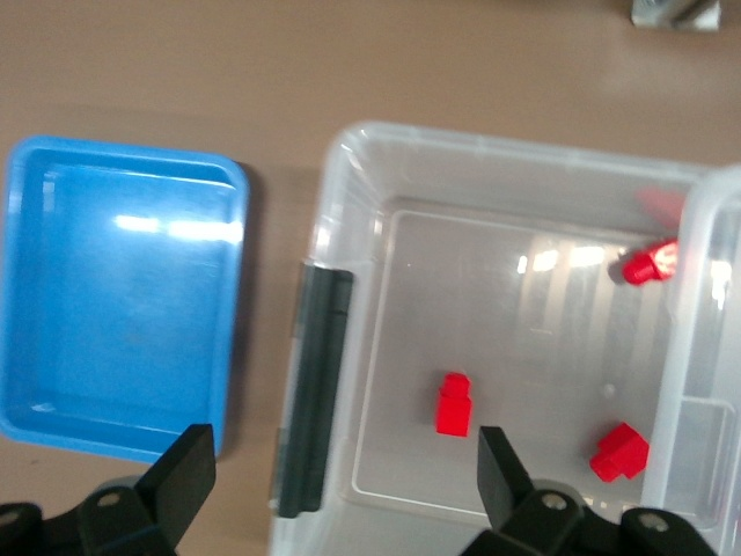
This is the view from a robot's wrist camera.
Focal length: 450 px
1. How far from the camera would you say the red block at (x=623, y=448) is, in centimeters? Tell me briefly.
The red block at (x=623, y=448) appears at a camera distance of 43.1 centimetres.
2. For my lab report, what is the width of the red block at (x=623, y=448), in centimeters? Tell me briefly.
Measured across, the red block at (x=623, y=448) comes to 5.7 centimetres.
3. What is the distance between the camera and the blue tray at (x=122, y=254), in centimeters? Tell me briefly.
Along the camera's viewing axis, the blue tray at (x=122, y=254) is 49.4 centimetres out.
